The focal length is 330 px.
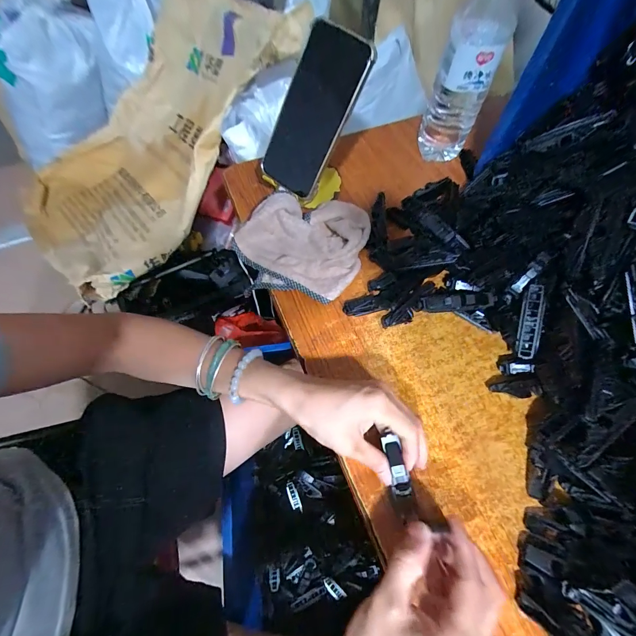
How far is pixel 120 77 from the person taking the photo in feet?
2.98

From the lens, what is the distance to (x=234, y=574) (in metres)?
0.66

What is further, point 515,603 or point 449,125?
point 449,125

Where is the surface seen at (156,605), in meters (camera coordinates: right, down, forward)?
(-0.188, 0.333, 0.382)

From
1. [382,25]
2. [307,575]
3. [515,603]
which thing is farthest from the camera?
[382,25]

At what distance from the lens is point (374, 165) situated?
1.593ft

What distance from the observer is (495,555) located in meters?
0.28

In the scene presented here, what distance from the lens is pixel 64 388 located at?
35.99 inches

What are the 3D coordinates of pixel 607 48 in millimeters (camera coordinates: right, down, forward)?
(312, -291, 354)

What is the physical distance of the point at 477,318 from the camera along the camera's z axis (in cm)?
36.8

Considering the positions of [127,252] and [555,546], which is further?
[127,252]

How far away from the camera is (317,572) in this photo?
68.1 centimetres

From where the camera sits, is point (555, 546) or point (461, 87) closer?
point (555, 546)

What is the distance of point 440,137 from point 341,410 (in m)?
0.43

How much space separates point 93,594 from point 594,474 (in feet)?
1.67

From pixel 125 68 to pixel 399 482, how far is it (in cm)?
119.4

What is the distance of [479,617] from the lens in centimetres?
19.8

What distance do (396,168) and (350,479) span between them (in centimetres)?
41.4

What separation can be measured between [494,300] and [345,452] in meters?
0.23

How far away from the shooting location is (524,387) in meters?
0.33

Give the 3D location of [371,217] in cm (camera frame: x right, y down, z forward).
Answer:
(7.2, -13.7, 44.5)

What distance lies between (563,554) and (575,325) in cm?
19.9

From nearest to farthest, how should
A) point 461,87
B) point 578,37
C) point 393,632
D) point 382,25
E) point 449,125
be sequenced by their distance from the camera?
1. point 393,632
2. point 578,37
3. point 461,87
4. point 449,125
5. point 382,25
